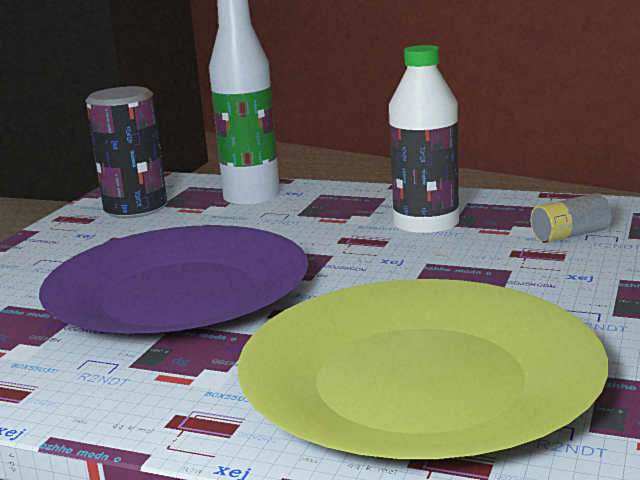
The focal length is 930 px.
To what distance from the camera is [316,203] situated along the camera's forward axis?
0.948 metres

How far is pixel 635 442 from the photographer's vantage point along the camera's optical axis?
0.527m

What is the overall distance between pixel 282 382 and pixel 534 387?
0.516 ft

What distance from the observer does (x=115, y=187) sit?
930 mm

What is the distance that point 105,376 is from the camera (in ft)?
2.101

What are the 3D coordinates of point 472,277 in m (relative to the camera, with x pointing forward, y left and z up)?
(0.753, -0.123, -0.030)

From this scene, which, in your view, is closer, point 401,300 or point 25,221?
point 401,300

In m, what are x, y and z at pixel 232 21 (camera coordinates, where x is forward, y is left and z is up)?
(0.908, 0.085, 0.212)

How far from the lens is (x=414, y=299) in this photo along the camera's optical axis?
2.261ft

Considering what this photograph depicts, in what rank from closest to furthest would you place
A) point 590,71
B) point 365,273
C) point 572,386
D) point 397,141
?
1. point 572,386
2. point 365,273
3. point 397,141
4. point 590,71

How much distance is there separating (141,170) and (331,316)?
1.110 feet

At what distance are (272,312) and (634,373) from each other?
26.8cm

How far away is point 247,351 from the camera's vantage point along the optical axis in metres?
0.617

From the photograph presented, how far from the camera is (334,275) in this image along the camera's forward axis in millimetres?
775

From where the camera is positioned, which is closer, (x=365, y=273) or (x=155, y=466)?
(x=155, y=466)

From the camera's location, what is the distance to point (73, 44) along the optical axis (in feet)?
11.469

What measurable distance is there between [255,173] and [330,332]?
0.329 meters
